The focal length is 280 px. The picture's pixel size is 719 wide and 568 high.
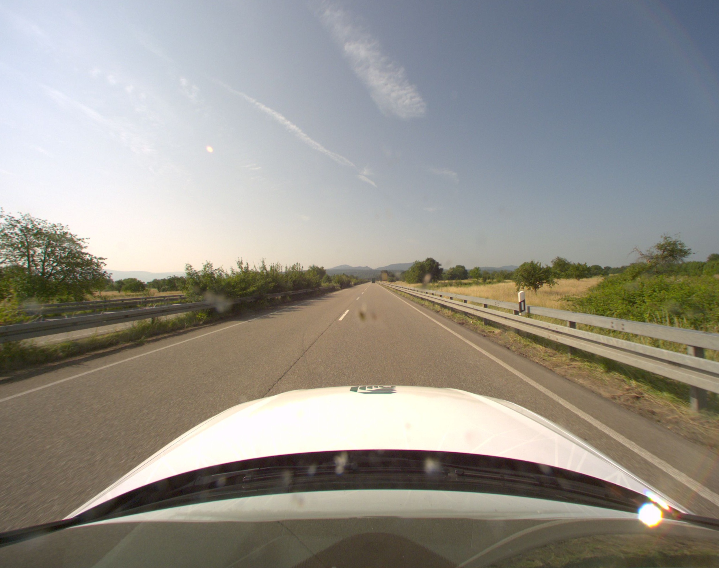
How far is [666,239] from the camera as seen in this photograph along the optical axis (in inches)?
1007

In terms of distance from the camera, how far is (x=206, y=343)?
7.25 meters

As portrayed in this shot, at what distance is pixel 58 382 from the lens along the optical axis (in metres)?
4.56

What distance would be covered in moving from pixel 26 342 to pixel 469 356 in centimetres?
889

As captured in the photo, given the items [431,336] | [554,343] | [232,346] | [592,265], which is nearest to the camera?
[554,343]

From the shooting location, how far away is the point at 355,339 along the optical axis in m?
7.44

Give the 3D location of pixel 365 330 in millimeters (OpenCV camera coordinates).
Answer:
(185, 1418, 8812)

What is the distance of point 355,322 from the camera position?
10300 millimetres

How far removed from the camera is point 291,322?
10639 millimetres

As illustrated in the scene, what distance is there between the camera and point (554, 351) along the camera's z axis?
5.62 meters

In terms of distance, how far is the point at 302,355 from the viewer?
593 cm

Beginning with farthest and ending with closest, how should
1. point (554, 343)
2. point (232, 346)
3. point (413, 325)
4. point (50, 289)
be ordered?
point (50, 289), point (413, 325), point (232, 346), point (554, 343)

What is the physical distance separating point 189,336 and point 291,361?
4.32m

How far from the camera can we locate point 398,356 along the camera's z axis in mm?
5721

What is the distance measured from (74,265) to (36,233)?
5267mm

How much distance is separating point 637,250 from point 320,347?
36.9m

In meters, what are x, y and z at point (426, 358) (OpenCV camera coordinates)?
(1.31, 1.43, 5.45)

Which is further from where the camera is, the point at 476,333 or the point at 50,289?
the point at 50,289

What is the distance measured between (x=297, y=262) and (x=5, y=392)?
23.3 m

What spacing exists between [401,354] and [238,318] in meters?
8.65

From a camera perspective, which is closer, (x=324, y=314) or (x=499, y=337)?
(x=499, y=337)

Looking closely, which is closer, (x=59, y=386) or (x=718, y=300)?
(x=59, y=386)

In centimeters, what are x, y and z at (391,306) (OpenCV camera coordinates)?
(191, 132, 1634)
